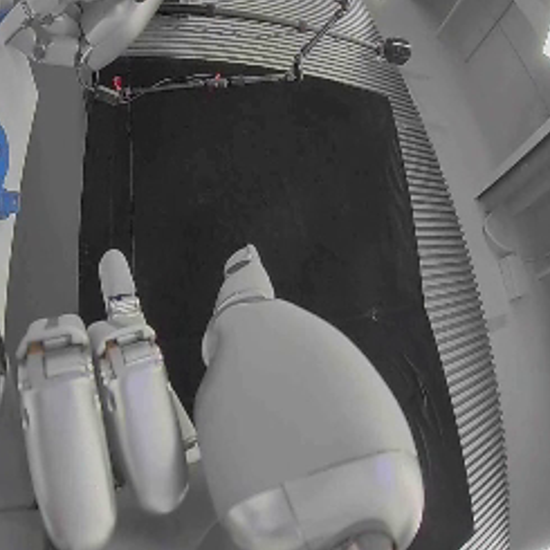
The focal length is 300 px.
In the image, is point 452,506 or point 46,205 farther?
point 452,506

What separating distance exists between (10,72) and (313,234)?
947 mm

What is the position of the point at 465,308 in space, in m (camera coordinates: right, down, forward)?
(0.978, 0.129, 1.410)

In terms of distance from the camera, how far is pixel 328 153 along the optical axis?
3.769 feet

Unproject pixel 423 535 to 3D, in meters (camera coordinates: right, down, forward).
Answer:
(0.606, 0.780, 0.952)

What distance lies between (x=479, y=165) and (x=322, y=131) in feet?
4.776

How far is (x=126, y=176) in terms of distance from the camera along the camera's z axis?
0.815 m

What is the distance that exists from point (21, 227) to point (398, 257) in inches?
49.83

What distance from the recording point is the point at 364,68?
1.563 m

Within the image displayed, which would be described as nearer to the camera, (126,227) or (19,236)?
(19,236)

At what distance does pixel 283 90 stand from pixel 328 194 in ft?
1.200

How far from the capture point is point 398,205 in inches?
50.75

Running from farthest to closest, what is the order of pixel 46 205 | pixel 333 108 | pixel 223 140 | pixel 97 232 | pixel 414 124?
pixel 414 124 → pixel 333 108 → pixel 223 140 → pixel 97 232 → pixel 46 205

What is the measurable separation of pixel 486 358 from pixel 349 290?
0.952 metres

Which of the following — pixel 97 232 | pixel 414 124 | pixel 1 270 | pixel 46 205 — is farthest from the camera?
pixel 414 124

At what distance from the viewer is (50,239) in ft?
1.076

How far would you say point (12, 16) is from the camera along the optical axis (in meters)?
0.137

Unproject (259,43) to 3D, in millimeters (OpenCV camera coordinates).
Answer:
(-38, -772, 1135)

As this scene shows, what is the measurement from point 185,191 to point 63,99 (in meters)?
0.512

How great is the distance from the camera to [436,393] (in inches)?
46.21

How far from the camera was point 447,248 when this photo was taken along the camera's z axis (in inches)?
57.64

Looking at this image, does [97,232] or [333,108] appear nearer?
[97,232]

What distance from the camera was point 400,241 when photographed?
4.129ft
